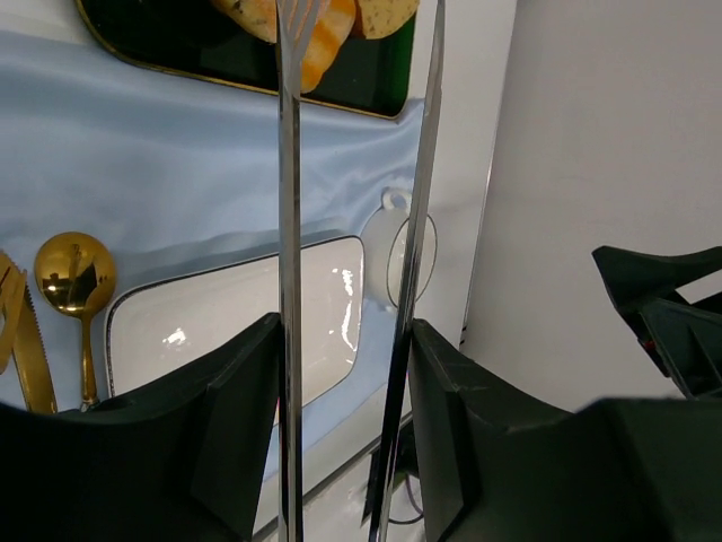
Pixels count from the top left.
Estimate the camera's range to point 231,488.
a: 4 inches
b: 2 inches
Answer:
a: 4 inches
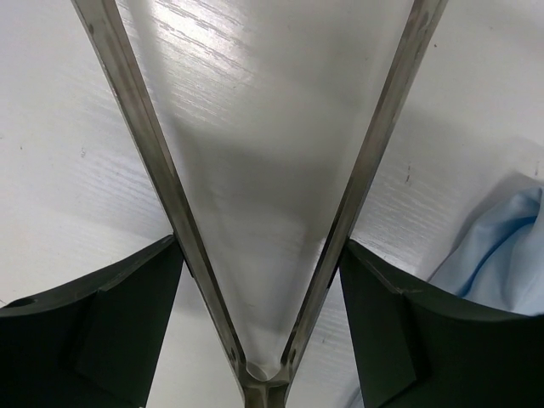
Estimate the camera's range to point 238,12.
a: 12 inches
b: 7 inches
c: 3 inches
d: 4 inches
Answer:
d: 4 inches
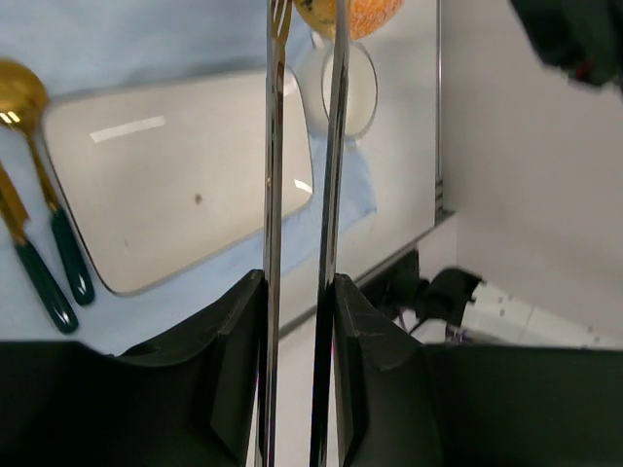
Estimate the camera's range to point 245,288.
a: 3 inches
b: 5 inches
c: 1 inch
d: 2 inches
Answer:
b: 5 inches
